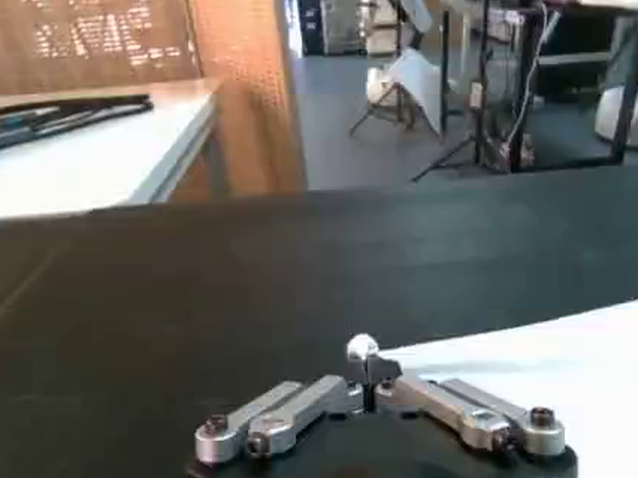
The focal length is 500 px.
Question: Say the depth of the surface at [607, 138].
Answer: about 259.5 centimetres

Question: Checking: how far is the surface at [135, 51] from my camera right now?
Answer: about 103.2 centimetres

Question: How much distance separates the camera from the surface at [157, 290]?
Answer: about 30.2 centimetres

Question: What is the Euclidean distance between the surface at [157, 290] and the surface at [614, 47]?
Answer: about 390.7 centimetres

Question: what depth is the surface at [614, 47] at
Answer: about 329.2 centimetres

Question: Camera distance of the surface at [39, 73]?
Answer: about 105.7 centimetres

